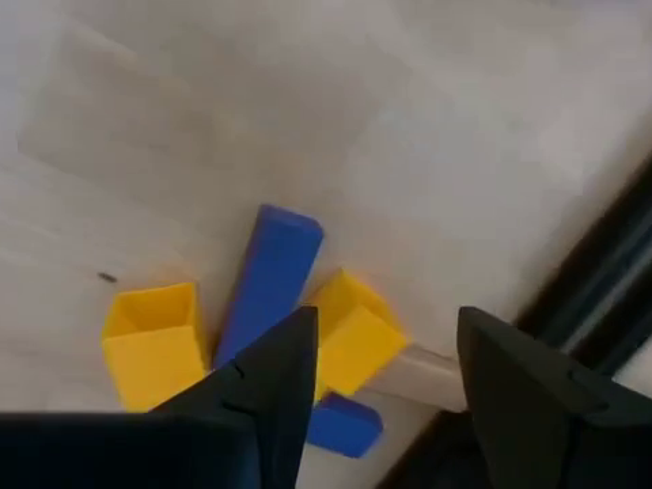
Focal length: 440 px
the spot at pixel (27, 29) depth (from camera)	0.13 m.
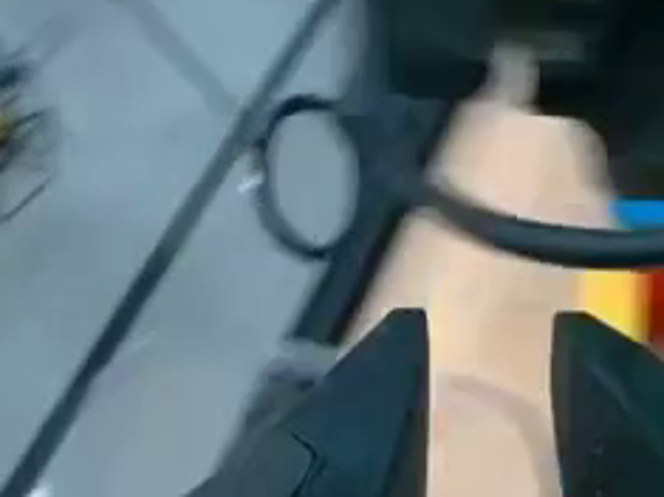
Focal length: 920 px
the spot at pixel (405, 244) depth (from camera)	0.44 m.
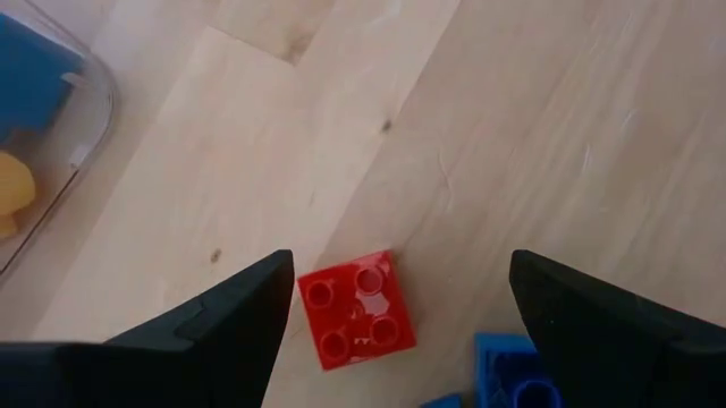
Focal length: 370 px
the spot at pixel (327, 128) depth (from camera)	0.15 m.
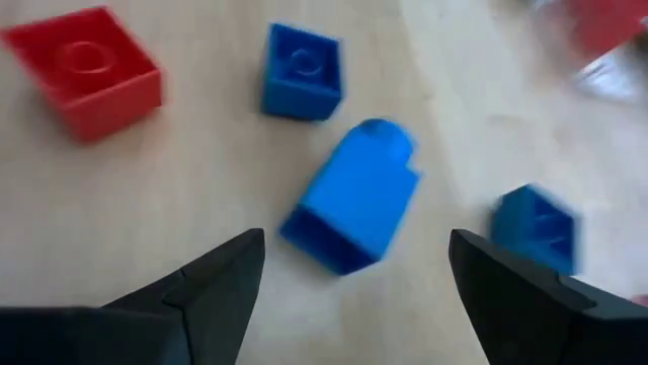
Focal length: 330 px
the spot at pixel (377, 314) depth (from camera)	0.12 m.
